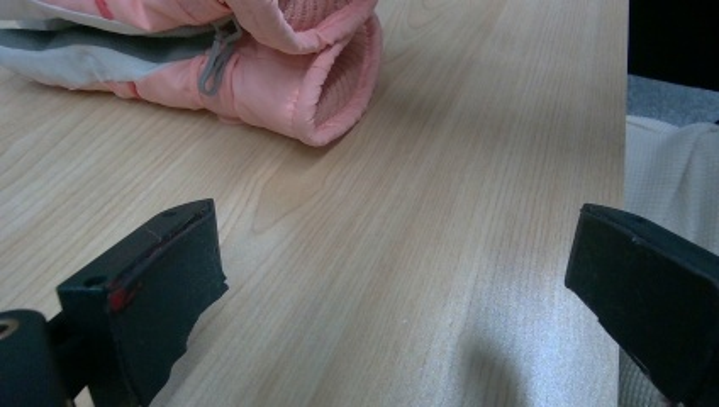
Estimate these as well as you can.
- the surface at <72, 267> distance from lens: 13.1 centimetres.
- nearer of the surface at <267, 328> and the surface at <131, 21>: The surface at <267, 328>.
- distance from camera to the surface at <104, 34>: 17.3 centimetres.
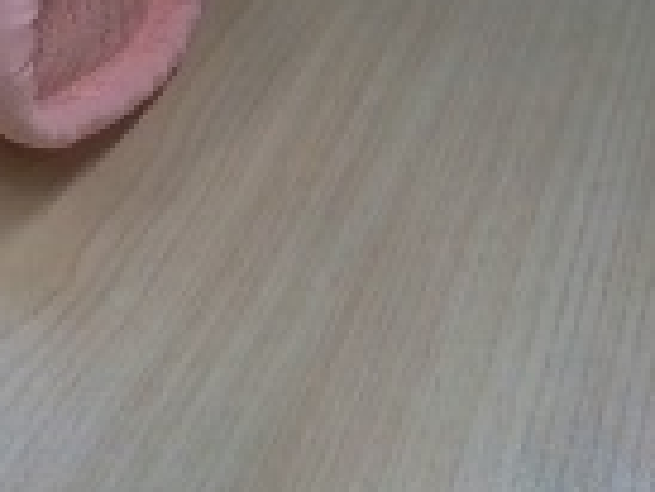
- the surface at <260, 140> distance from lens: 17.8 centimetres.
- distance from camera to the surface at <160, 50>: 17.8 centimetres.
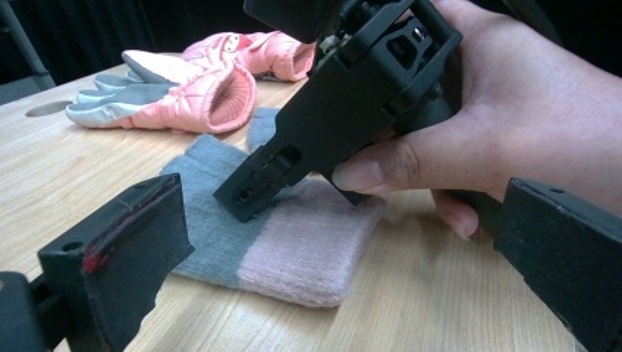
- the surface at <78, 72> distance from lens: 137.4 centimetres.
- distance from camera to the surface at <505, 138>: 11.3 centimetres.
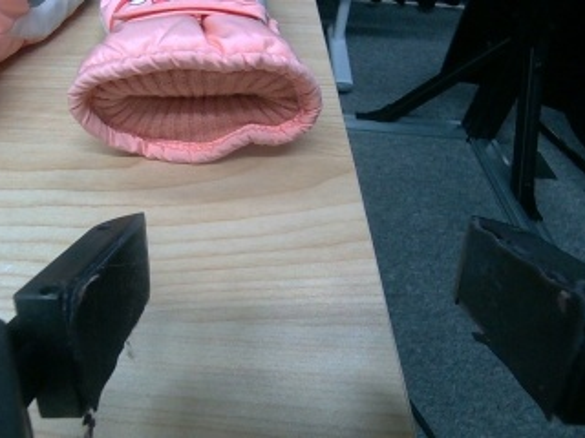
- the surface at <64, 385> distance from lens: 6.3 centimetres.
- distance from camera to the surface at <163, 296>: 13.0 centimetres.
